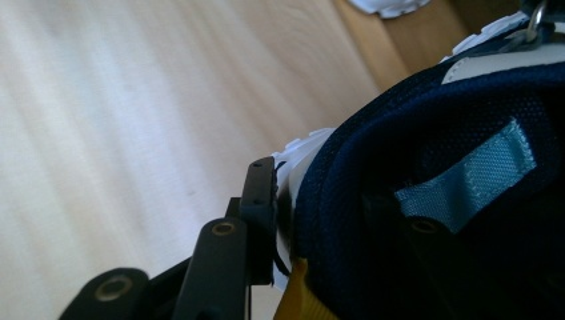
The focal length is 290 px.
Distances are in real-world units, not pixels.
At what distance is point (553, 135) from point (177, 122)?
18.5cm

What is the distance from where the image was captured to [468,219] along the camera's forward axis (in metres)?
0.081

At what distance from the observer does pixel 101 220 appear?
0.186 m

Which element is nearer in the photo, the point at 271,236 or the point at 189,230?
the point at 271,236

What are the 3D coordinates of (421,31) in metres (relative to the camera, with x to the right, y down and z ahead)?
(0.100, -0.092, 0.205)

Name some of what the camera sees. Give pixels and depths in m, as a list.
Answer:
- sneaker (427, 134): 0.082 m

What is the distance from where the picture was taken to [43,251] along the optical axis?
0.599ft

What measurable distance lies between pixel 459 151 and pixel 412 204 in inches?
0.77

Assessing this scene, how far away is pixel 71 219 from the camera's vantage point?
0.607 ft

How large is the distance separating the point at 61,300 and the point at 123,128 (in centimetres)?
11.5

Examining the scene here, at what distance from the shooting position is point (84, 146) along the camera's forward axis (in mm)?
189

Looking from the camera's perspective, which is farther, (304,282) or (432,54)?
(432,54)

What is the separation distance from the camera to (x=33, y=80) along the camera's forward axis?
0.191 m

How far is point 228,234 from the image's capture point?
0.228 ft

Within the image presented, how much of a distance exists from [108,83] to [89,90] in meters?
0.013

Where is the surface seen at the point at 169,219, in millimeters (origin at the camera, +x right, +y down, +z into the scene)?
(-73, 39, 188)

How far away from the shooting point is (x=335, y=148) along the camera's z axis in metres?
0.076
